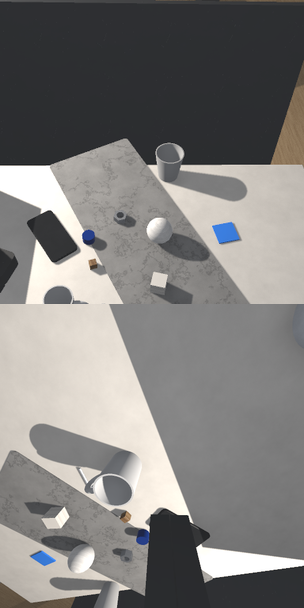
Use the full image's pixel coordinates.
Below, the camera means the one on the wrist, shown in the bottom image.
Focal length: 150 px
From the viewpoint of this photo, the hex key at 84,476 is 33.5 cm away.
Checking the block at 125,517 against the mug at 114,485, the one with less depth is the mug.
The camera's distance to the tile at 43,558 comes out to 49.3 cm.
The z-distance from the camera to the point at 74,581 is 55.0 cm.
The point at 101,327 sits 22.0 cm from the camera.
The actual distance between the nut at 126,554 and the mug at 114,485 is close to 26.2 cm.
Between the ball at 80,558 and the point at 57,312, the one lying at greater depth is the ball at 80,558.
